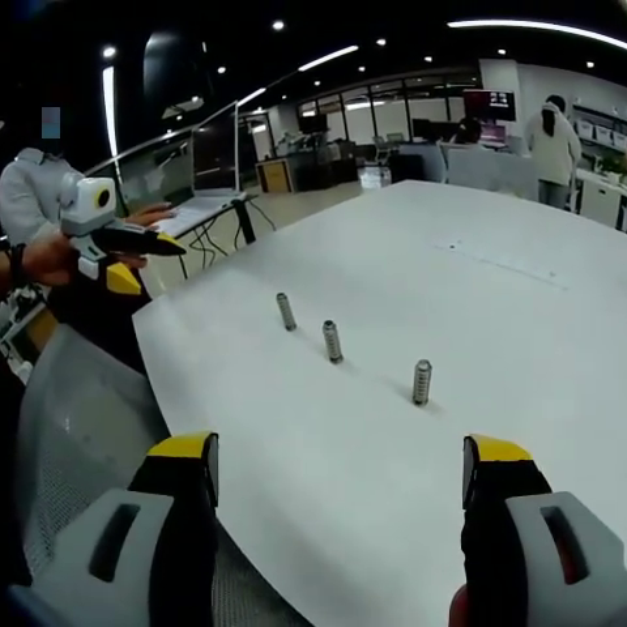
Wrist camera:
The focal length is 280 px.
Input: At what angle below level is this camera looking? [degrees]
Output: 35 deg
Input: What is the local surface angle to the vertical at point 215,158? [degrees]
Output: 12 deg
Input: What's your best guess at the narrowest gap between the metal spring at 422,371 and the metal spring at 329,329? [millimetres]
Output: 98 mm
